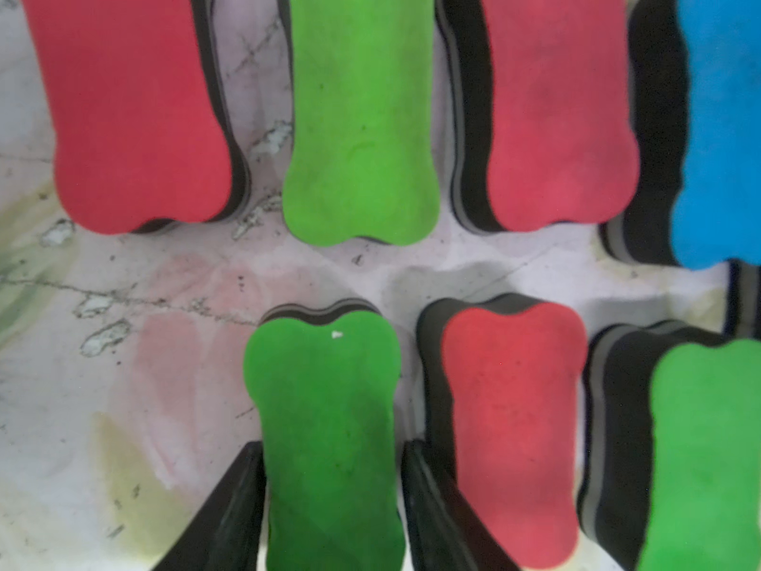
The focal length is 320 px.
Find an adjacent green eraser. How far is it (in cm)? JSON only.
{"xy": [360, 187], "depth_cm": 7.2}
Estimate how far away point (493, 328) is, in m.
0.080
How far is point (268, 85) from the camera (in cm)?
8.6
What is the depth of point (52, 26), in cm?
6.5
